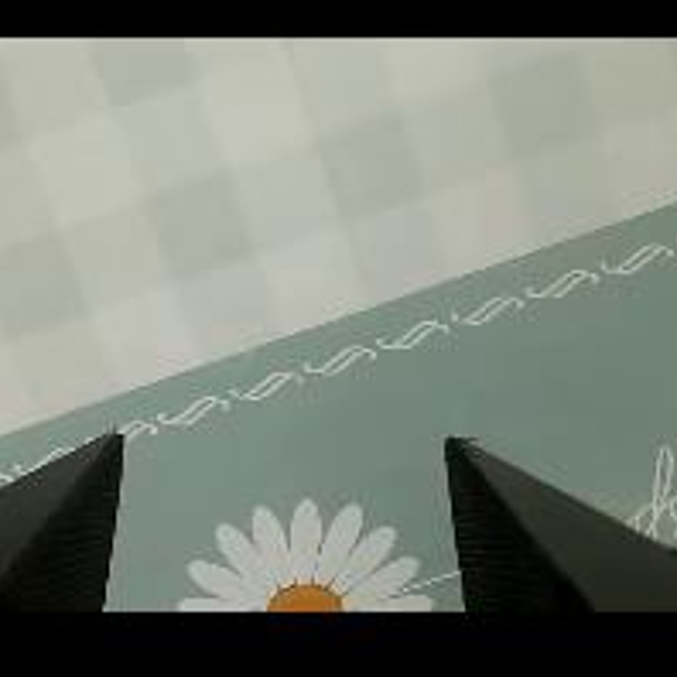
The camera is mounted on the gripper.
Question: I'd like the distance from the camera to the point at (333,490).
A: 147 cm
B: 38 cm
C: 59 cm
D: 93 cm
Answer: B: 38 cm

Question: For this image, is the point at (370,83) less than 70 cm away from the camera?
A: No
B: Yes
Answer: B: Yes

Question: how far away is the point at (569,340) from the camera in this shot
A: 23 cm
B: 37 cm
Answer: B: 37 cm

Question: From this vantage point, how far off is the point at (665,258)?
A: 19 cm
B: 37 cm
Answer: B: 37 cm

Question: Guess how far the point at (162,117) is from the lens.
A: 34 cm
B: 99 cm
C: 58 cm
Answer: A: 34 cm

